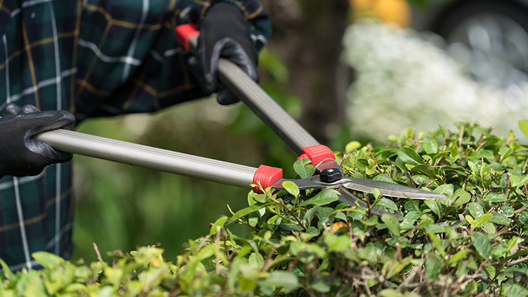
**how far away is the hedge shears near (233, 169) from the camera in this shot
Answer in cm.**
72.5 cm

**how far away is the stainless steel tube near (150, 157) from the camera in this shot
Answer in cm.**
75.5 cm

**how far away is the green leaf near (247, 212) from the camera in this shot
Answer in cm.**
61.0 cm

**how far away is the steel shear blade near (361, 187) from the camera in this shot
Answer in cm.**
68.2 cm

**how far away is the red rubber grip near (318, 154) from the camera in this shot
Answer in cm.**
75.7 cm

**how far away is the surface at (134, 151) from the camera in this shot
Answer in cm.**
76.5 cm

